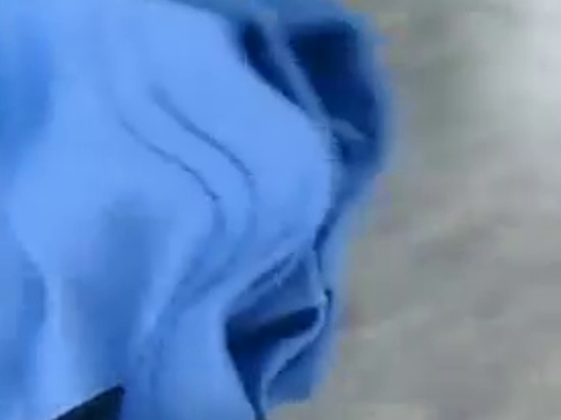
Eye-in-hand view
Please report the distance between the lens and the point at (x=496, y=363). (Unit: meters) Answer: Roughly 0.166 m from the viewpoint.
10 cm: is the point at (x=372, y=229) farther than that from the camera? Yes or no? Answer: yes
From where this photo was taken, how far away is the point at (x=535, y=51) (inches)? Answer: Roughly 5.7 in from the viewpoint.
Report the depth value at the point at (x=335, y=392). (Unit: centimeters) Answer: Depth: 16.7 cm.
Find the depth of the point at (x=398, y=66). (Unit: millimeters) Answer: I'd estimate 146 mm.
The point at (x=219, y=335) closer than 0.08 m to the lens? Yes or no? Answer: no
